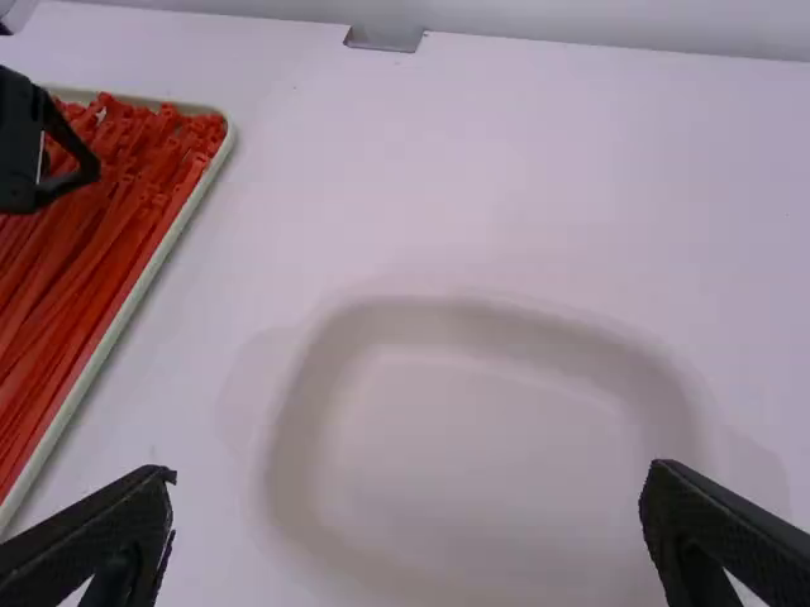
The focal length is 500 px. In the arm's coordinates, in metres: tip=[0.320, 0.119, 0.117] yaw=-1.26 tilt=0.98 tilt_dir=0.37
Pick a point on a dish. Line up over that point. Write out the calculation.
Dish: pixel (481, 429)
Where the gripper would land: (441, 550)
Gap right in the image ≈ 0.022 m
Gap up in the image ≈ 0.056 m
Image right, in the arm's axes = (cos(yaw), sin(yaw)) = (cos(-1.26), sin(-1.26)) = (0.306, -0.952)
Image up, in the arm's axes = (-sin(yaw), cos(yaw)) = (0.952, 0.306)
Move = gap right × image right + gap up × image up = 0.022 × (0.306, -0.952) + 0.056 × (0.952, 0.306) = (0.060, -0.004) m
Target = tip + move = (0.320, 0.119) + (0.060, -0.004) = (0.380, 0.115) m
Distance to move = √(0.060² + (-0.004)²) = 0.060 m
Lined up before the move (within 0.02 m)? 0.060 ≥ 0.02, so no
